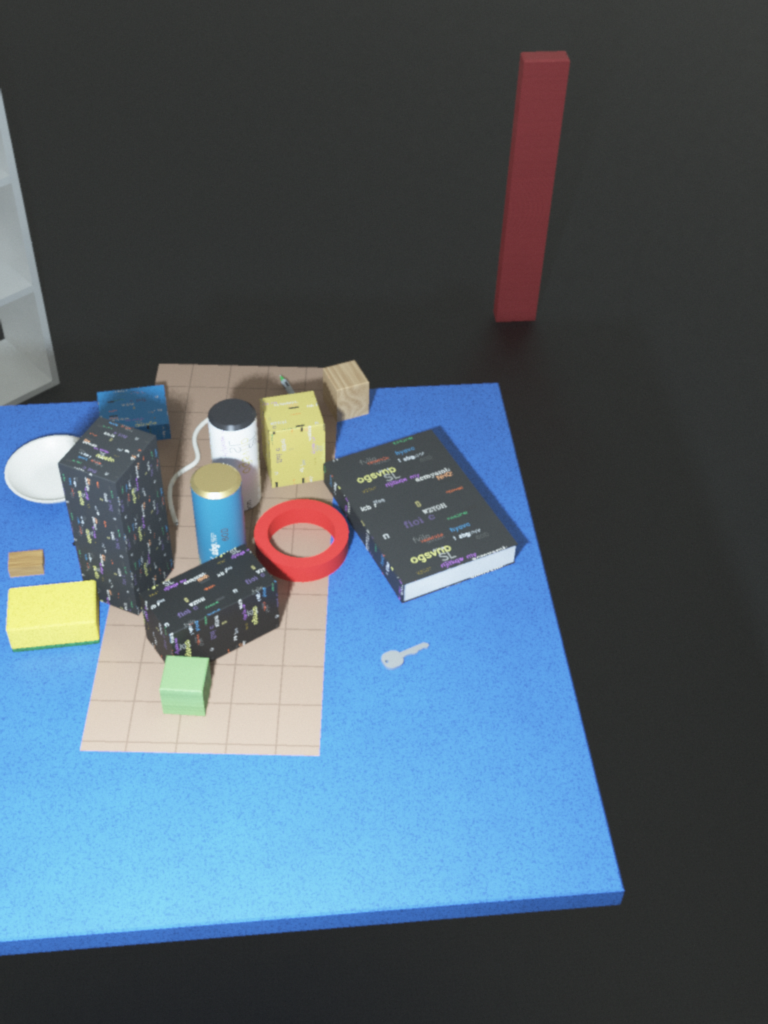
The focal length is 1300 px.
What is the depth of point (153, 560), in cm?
137.5
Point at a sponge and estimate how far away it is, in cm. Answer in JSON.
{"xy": [53, 616], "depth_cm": 133.3}
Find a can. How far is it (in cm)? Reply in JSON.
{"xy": [237, 444], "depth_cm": 141.5}
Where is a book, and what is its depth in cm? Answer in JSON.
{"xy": [418, 515], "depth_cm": 145.6}
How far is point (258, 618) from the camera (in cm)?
134.5
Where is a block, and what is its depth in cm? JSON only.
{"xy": [26, 563], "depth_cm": 141.4}
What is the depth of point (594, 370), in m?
3.042
